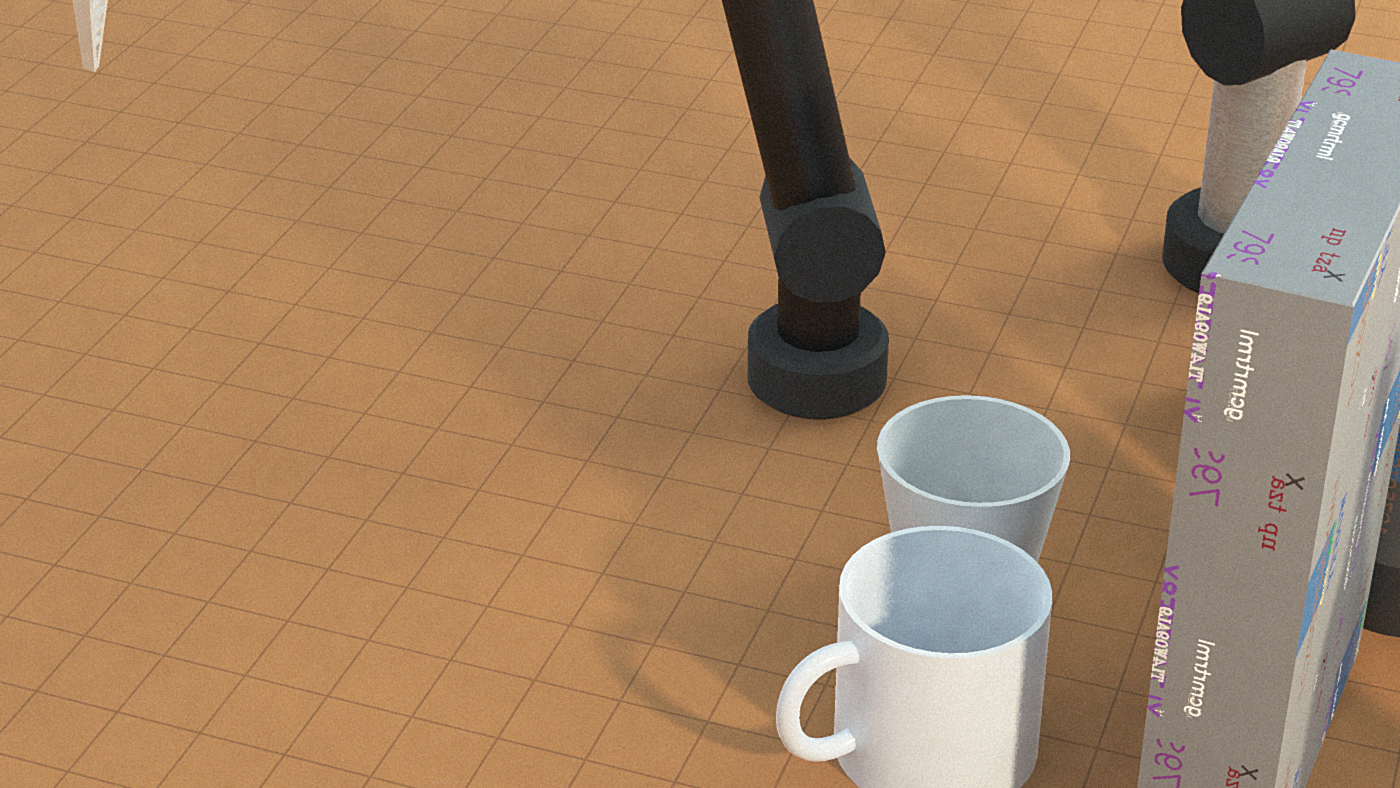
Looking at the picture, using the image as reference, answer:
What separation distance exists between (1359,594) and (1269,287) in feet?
0.955

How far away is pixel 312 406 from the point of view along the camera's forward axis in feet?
4.560

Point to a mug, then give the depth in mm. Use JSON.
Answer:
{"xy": [927, 694], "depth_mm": 1093}

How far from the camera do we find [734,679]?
1.204m

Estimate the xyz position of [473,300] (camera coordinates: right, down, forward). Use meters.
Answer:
(-0.129, -0.053, 1.478)

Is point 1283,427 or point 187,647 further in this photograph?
point 187,647

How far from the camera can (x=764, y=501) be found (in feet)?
4.326

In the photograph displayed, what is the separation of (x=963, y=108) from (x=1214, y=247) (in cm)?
26.2

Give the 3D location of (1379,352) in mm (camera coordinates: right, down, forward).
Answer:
(264, -16, 1011)

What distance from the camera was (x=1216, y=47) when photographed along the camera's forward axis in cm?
140.8

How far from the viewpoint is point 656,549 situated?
1.286 m

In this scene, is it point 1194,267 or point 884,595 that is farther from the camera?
point 1194,267

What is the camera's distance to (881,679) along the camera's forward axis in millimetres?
1100

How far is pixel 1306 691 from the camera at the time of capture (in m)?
1.056

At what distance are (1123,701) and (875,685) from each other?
14.8 cm

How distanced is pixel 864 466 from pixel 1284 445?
16.41 inches

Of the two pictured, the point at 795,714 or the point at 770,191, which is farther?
the point at 770,191

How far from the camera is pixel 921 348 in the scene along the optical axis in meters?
1.436
